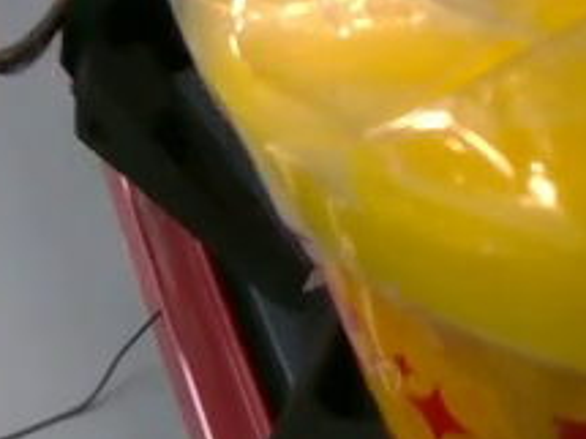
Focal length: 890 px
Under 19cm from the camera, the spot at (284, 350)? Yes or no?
no
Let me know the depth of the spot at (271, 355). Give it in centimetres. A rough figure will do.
It's about 32cm away.
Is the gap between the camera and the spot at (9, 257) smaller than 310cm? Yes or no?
yes
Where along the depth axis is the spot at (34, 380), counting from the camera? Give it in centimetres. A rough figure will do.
135cm.
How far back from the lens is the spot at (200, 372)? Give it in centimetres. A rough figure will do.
Estimated at 34cm.
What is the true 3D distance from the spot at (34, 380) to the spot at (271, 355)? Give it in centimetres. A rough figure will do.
Roughly 110cm.
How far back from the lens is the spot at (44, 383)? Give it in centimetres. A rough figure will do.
That's 135cm.
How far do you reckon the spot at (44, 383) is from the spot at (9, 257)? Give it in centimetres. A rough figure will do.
Straight line: 23cm.
